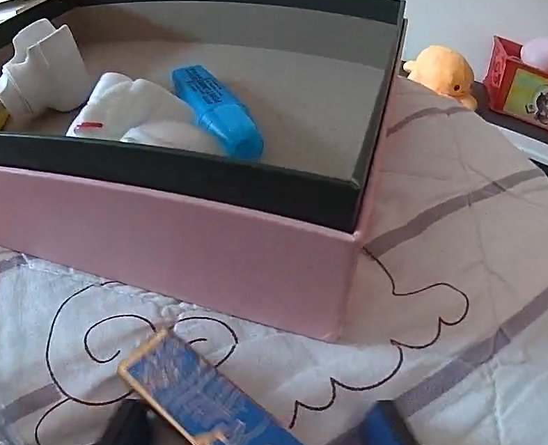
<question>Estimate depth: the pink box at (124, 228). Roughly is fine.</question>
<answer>The camera is 0.12 meters from the pink box at (124, 228).</answer>
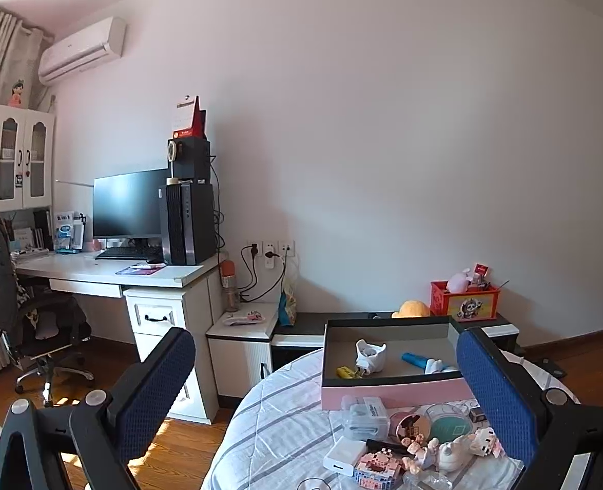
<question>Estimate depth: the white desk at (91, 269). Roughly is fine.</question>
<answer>The camera is 1.29 meters from the white desk at (91, 269).</answer>
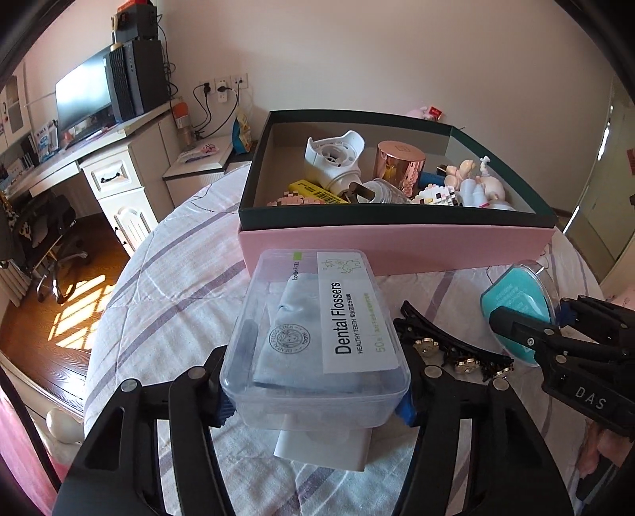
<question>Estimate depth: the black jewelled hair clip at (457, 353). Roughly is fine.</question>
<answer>The camera is 0.12 meters from the black jewelled hair clip at (457, 353).</answer>
